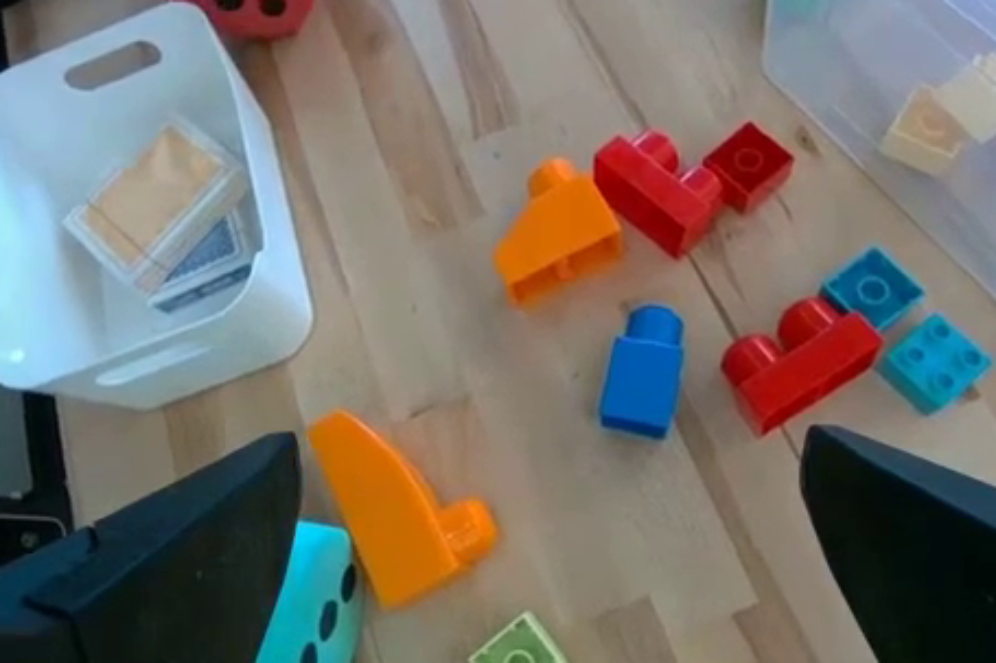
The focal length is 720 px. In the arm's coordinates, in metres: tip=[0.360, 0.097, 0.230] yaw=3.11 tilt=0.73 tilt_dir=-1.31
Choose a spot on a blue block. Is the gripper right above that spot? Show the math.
Blue block: at (935, 362)
Spot straight below the gripper: (654, 556)
Error right in the image: about 0.128 m
Error up in the image: about 0.080 m
Image right, in the arm's axes = (cos(yaw), sin(yaw)) = (cos(3.11), sin(3.11)) = (-1.000, 0.032)
Image up, in the arm's axes = (-sin(yaw), cos(yaw)) = (-0.032, -1.000)
Move = error right * image right + error up * image up = 0.128 * (-1.000, 0.032) + 0.080 * (-0.032, -1.000) = (-0.131, -0.076) m
Goal = tip + move = (0.360, 0.097) + (-0.131, -0.076) = (0.229, 0.021) m
Length of the move = sqrt((-0.131)^2 + (-0.076)^2) = 0.151 m
Lined up (within 0.02 m)? 0.151 >= 0.02, so no
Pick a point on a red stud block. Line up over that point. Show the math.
Red stud block: at (668, 206)
Spot straight below the gripper: (654, 556)
Error right in the image: about 0.020 m
Error up in the image: about 0.162 m
Image right, in the arm's axes = (cos(yaw), sin(yaw)) = (cos(3.11), sin(3.11)) = (-1.000, 0.032)
Image up, in the arm's axes = (-sin(yaw), cos(yaw)) = (-0.032, -1.000)
Move = error right * image right + error up * image up = 0.020 * (-1.000, 0.032) + 0.162 * (-0.032, -1.000) = (-0.025, -0.161) m
Goal = tip + move = (0.360, 0.097) + (-0.025, -0.161) = (0.335, -0.064) m
Length of the move = sqrt((-0.025)^2 + (-0.161)^2) = 0.163 m
Lined up before the move (within 0.02 m)? 0.163 >= 0.02, so no
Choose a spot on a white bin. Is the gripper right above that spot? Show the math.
White bin: at (79, 342)
Spot straight below the gripper: (654, 556)
Error right in the image: about -0.301 m
Error up in the image: about 0.115 m
Image right, in the arm's axes = (cos(yaw), sin(yaw)) = (cos(3.11), sin(3.11)) = (-1.000, 0.032)
Image up, in the arm's axes = (-sin(yaw), cos(yaw)) = (-0.032, -1.000)
Move = error right * image right + error up * image up = -0.301 * (-1.000, 0.032) + 0.115 * (-0.032, -1.000) = (0.297, -0.125) m
Goal = tip + move = (0.360, 0.097) + (0.297, -0.125) = (0.657, -0.028) m
Length of the move = sqrt(0.297^2 + (-0.125)^2) = 0.322 m
Lined up (within 0.02 m)? 0.322 >= 0.02, so no
